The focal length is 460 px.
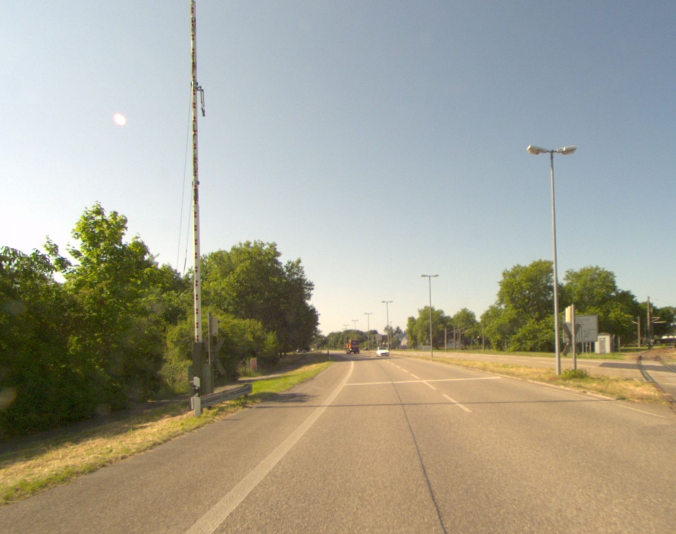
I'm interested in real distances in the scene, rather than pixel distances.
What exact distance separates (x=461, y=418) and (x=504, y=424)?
1384 mm

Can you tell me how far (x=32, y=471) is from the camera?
7094mm

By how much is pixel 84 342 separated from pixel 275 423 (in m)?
8.02

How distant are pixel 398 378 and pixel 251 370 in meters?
17.8

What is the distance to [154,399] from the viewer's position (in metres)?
20.9

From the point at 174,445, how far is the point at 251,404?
561 centimetres

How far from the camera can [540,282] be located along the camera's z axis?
251 ft

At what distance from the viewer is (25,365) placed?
507 inches

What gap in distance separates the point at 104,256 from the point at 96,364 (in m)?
3.90

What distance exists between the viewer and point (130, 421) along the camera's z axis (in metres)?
13.7

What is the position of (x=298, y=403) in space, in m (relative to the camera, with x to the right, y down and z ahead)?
(-1.24, 4.43, 14.67)

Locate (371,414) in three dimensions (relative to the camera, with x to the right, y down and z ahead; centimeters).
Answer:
(87, 372, 1124)

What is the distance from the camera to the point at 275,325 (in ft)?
199

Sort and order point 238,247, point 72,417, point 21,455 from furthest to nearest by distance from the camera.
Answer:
point 238,247
point 72,417
point 21,455

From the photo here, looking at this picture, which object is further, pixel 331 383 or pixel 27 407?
pixel 331 383

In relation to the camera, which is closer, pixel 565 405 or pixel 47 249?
pixel 565 405

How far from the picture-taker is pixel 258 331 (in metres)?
48.9

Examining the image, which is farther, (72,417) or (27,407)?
(72,417)

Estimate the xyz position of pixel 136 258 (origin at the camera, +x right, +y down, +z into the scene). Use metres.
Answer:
(-7.00, -0.16, 17.55)

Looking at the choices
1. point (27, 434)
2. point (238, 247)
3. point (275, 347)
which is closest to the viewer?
point (27, 434)

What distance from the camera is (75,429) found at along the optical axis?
43.9 ft

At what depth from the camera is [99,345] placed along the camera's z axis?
17443 millimetres

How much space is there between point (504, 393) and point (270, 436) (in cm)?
922
